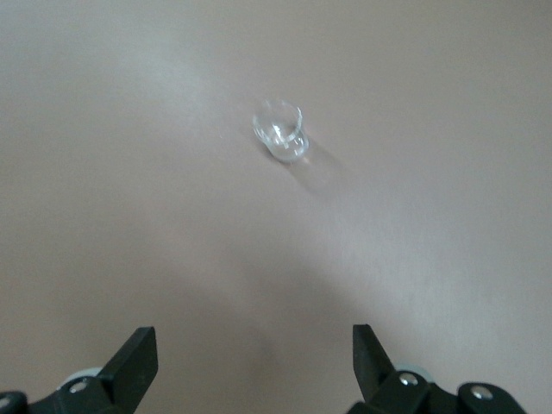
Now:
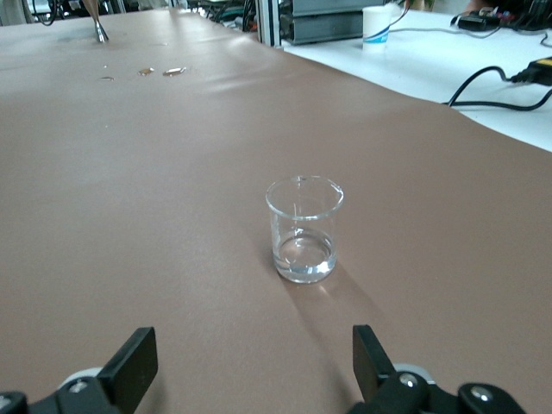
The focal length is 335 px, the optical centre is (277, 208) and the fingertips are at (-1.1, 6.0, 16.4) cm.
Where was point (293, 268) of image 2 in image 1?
[285, 156]
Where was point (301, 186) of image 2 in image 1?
[272, 107]
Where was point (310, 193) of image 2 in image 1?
[280, 112]
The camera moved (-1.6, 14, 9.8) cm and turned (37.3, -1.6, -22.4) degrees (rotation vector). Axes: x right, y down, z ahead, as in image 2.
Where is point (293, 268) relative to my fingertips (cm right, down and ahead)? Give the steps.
Match in image 1: (285, 156)
Lens distortion: small
Corrected for the turn = (285, 156) rotated by (-37.3, 1.6, 22.4) degrees = (270, 394)
Shift in y = 394 − 268 = 126 px
Pixels from centre = 394 − 208 = 186 px
Depth = (focal length × move down − pixels from centre × move ahead) / shift = (335 × 14 − 186 × 9.8) / 126 = (4690 − 1822.8) / 126 = 2867.2 / 126 = 22.8 cm
Right of the camera = (x − centre x) × depth / focal length = (293 − 277) × 22.8 / 335 = 1.1 cm
Down from the camera = (y − centre y) × depth / focal length = (268 − 208) × 22.8 / 335 = 4.1 cm
Offset = (right, down, depth) − fingertips = (1.1, 4.1, 22.8) − (-1.1, 6.0, 16.4) = (2.2, -1.9, 6.4) cm
Between the fingers? no
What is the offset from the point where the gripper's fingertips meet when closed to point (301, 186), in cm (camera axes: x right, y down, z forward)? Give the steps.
Match in image 1: (272, 107)
Lens distortion: small
Corrected for the turn = (272, 107) rotated by (-37.3, 1.6, 22.4) degrees = (277, 335)
Shift in y = 335 − 186 = 149 px
Pixels from centre = 335 − 208 = 127 px
Depth = (focal length × move down − pixels from centre × move ahead) / shift = (335 × 14 − 127 × 9.8) / 149 = (4690 − 1244.6) / 149 = 3445.4 / 149 = 23.1 cm
Right of the camera = (x − centre x) × depth / focal length = (301 − 277) × 23.1 / 335 = 1.7 cm
Down from the camera = (y − centre y) × depth / focal length = (186 − 208) × 23.1 / 335 = -1.5 cm
Offset = (right, down, depth) − fingertips = (1.7, -1.5, 23.1) − (-1.1, 6.0, 16.4) = (2.8, -7.5, 6.7) cm
Between the fingers? no
